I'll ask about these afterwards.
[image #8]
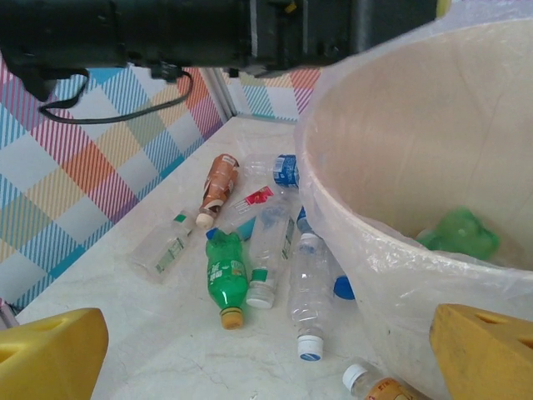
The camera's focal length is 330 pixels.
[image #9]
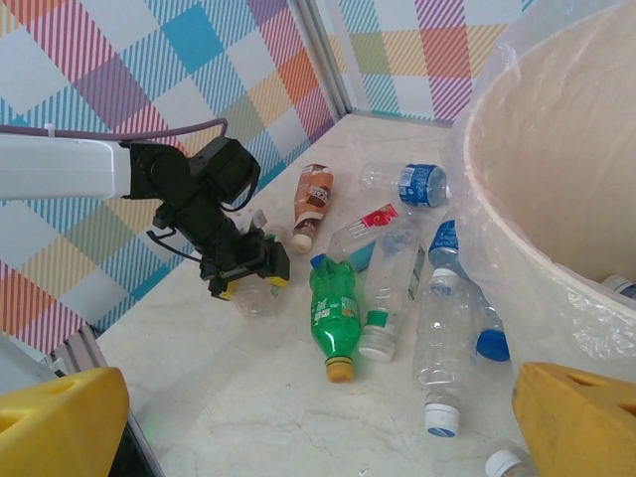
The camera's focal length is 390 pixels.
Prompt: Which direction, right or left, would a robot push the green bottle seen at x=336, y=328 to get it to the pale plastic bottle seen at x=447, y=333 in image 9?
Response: right

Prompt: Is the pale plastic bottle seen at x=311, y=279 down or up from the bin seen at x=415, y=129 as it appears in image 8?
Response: down

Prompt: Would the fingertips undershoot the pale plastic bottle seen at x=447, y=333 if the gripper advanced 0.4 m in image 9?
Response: Nope.

